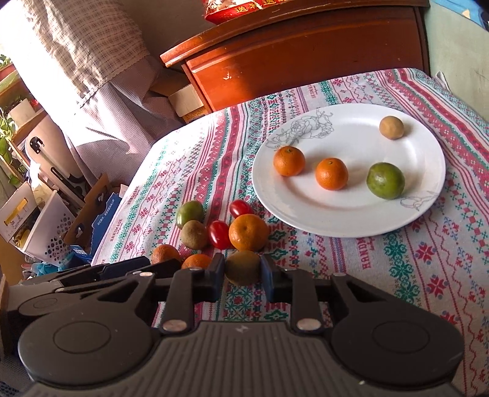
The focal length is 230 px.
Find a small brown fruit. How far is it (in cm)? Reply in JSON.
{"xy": [391, 127], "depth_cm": 18.3}
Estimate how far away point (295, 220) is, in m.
0.176
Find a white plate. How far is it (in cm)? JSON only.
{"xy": [351, 220], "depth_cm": 15.9}
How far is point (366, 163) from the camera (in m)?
0.196
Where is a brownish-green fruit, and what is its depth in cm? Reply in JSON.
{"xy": [242, 268], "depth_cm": 13.2}
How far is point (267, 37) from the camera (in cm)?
29.4
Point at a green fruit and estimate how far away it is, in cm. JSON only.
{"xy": [385, 180], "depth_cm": 14.8}
